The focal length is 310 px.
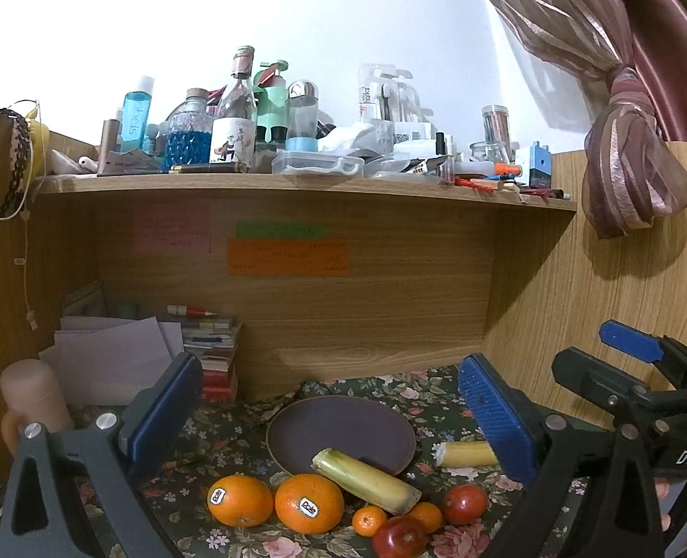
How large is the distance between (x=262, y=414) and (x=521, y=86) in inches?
31.32

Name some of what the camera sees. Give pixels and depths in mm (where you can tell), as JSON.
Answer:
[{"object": "tomato", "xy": [465, 504], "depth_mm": 224}, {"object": "beige mug", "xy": [33, 405]}, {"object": "dark round plate", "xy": [341, 435], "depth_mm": 389}, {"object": "dark red apple", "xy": [400, 539]}]

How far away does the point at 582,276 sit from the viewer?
14.43 inches

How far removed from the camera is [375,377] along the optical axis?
22.10 inches

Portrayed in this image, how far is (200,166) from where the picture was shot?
0.268m

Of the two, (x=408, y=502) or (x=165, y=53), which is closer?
(x=408, y=502)

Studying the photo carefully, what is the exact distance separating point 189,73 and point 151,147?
0.599 feet

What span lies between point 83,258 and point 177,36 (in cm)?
44.7

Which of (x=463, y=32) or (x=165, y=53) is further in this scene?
(x=463, y=32)

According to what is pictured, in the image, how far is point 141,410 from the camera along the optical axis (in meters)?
0.065

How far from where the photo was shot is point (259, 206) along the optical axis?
481 millimetres

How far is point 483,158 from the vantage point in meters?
0.435

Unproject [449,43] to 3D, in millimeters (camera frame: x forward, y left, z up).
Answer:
(500, -239, 510)

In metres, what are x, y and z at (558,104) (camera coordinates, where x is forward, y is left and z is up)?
(0.401, -0.406, 0.318)

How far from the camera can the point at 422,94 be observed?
51.5cm

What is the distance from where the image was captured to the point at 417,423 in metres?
0.421

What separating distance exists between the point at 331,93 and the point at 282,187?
1.034 ft

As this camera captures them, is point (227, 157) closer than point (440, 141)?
Yes
